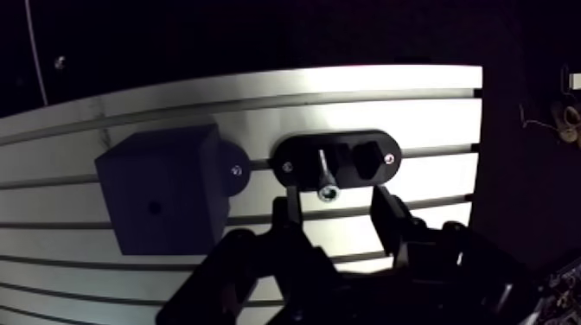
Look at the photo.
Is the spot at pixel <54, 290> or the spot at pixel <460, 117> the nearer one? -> spot at pixel <460, 117>
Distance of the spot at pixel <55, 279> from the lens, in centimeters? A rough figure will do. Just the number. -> 32
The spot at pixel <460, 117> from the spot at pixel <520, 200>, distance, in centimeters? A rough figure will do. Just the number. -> 153
